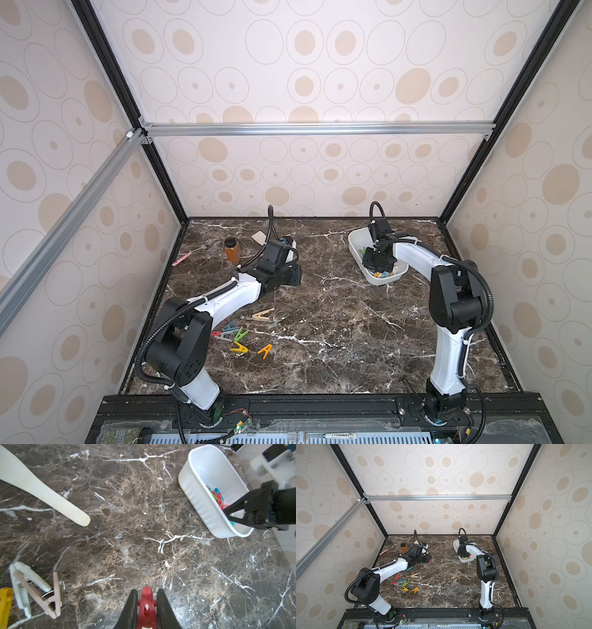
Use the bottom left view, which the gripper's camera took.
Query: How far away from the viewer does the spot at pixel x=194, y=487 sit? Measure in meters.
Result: about 0.269 m
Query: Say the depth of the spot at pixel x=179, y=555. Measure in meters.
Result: about 0.252 m
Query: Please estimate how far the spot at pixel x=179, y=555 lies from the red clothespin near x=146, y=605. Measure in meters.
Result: about 0.186 m
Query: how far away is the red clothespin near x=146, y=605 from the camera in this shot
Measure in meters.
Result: about 0.083 m
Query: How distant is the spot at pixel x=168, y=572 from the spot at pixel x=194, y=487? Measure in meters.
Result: about 0.210 m
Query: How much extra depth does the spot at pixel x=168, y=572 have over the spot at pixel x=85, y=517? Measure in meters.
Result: about 0.033 m
